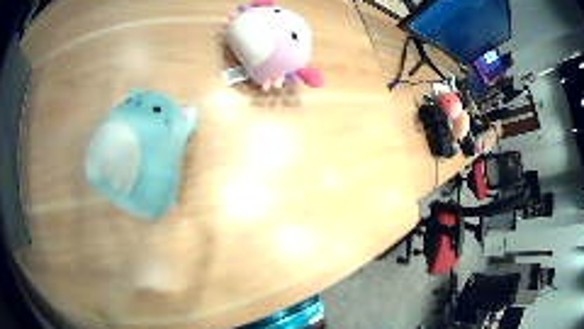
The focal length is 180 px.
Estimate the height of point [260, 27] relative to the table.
It's 8.1cm up.
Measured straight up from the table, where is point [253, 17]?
It's 7.9cm up.
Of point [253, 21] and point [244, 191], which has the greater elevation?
Point [253, 21] is higher.
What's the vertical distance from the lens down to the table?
The camera is at 25.8cm.
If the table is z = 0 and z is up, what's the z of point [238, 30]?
It's 6.1cm up.
